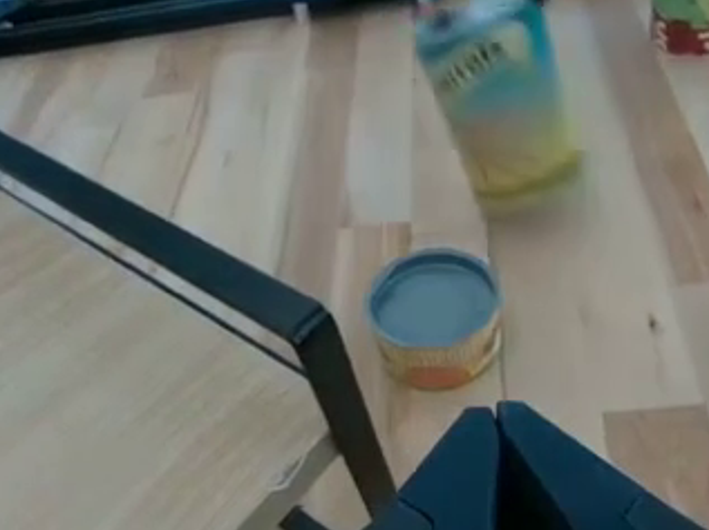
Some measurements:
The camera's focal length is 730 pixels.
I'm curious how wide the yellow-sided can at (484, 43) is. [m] ~0.061 metres
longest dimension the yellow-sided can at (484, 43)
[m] ~0.108 metres
